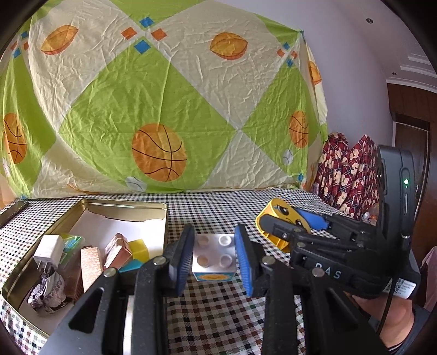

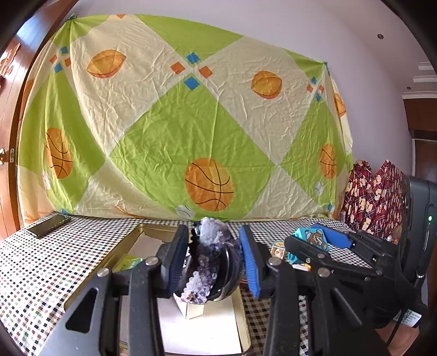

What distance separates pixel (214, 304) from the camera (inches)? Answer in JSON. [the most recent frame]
{"estimate_in": 7.7}

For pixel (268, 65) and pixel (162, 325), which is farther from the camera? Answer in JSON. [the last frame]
{"estimate": "pixel (268, 65)"}

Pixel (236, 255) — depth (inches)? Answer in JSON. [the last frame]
{"estimate_in": 4.1}

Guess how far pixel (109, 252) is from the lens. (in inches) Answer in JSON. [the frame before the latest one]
{"estimate_in": 6.6}

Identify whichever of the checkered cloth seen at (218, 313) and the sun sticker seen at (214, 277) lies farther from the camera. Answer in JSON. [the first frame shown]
{"estimate": "checkered cloth"}

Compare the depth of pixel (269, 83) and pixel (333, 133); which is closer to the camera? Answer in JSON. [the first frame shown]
{"estimate": "pixel (269, 83)"}

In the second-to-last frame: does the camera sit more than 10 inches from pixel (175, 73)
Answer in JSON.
{"estimate": true}

